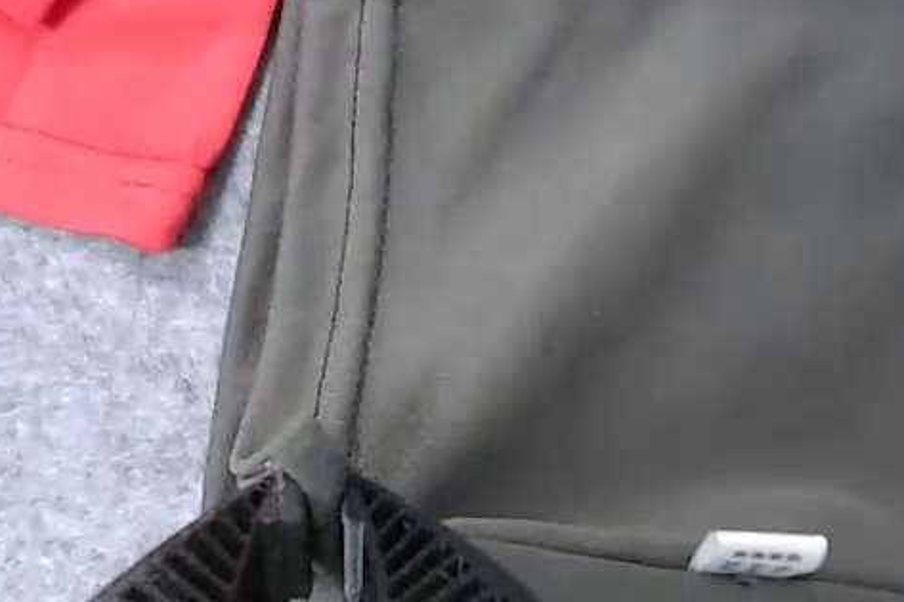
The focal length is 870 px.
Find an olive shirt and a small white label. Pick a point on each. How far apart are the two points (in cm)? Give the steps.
Olive shirt: at (624, 243), depth ~ 15.3 cm
Small white label: at (759, 557), depth ~ 14.6 cm
Gap across the image ~ 5.7 cm
Depth gap = 15.3 - 14.6 = 0.7 cm
Straight-line distance = sqrt(gap across the image**2 + depth gap**2) = sqrt(5.7**2 + 0.7**2) = 5.7 cm
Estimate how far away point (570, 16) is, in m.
0.158
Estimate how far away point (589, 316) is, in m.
0.154
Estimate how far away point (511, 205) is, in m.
0.158
